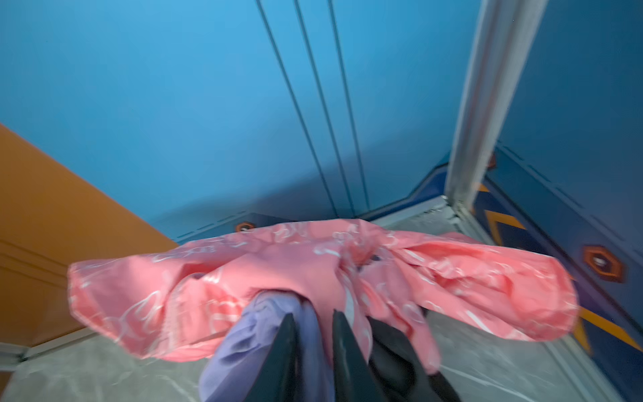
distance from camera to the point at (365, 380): 6.2 cm
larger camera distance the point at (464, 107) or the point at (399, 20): the point at (464, 107)
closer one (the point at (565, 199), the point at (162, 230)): the point at (565, 199)
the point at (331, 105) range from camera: 32.4 cm
